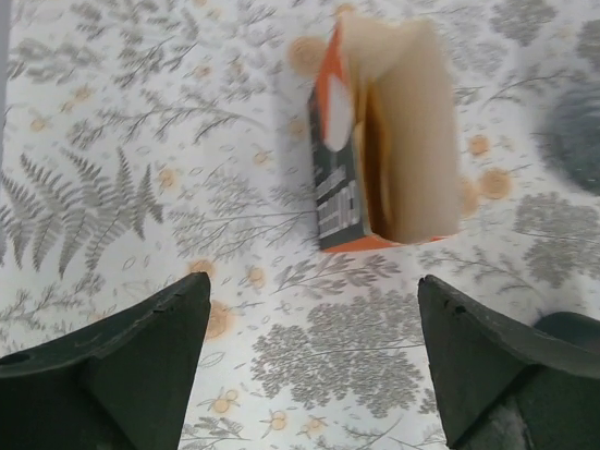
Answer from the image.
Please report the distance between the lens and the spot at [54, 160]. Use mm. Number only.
342
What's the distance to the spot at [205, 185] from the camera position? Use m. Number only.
0.354
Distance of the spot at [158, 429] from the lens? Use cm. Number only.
10.4
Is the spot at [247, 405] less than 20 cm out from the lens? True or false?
False.
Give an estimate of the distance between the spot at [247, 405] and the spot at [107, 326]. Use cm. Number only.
27.1
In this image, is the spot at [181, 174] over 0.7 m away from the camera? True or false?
False.
